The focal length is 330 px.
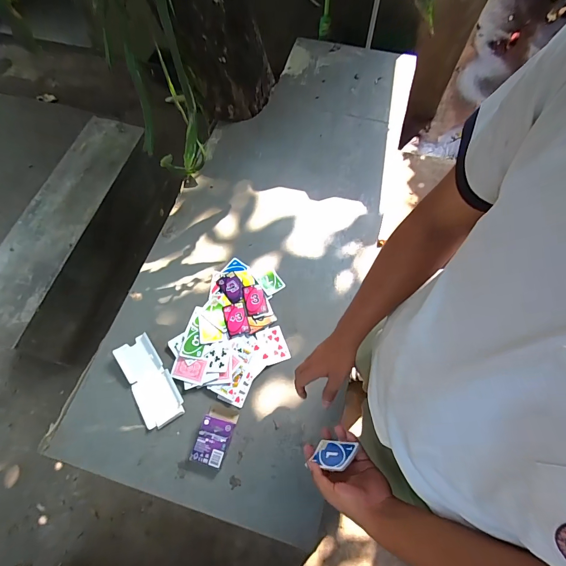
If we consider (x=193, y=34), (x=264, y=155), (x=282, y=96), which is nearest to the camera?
(x=193, y=34)

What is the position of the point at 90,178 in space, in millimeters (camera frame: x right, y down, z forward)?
(-815, -442, 1405)

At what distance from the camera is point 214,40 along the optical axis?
0.900 metres

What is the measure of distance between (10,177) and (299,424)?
2.157m

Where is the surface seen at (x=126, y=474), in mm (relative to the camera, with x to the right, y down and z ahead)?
(-334, 409, 710)

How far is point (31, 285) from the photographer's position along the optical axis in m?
1.210

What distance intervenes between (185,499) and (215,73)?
3.666 feet

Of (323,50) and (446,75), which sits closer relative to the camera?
(323,50)

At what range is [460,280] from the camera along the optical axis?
0.994 feet

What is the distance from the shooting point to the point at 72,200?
135.6 cm

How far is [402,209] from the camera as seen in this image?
186.8 cm

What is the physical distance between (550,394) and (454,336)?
96mm

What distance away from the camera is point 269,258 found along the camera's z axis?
0.916m

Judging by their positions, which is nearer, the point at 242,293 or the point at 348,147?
the point at 242,293

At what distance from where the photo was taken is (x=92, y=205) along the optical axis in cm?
136.3

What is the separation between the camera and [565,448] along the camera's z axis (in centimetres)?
20.0

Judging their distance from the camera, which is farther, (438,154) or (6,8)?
(438,154)

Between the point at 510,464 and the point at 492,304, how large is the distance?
117 mm

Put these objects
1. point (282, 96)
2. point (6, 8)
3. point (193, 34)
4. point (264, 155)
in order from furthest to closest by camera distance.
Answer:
point (282, 96)
point (264, 155)
point (193, 34)
point (6, 8)

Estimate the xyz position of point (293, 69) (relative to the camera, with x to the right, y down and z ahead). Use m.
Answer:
(0.040, -0.805, 1.252)

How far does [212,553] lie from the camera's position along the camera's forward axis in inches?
45.44

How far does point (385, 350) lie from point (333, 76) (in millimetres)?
1174

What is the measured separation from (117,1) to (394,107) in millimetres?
1225
